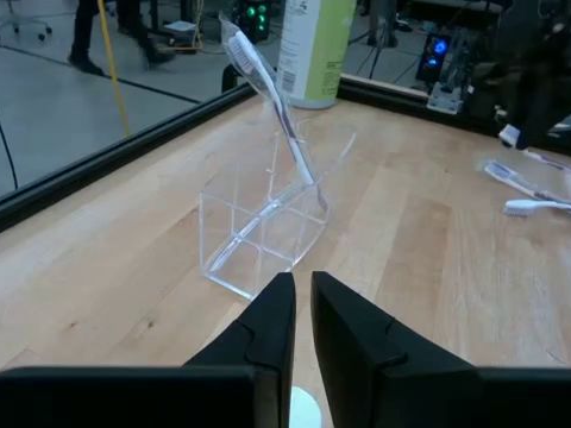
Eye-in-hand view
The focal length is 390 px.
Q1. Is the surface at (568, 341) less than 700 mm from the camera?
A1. Yep

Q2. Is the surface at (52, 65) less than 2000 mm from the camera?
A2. Nope

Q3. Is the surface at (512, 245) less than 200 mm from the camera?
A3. Nope

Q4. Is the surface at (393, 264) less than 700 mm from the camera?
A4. Yep

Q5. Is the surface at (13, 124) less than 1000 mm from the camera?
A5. Nope

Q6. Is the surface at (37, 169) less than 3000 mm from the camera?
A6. Yep

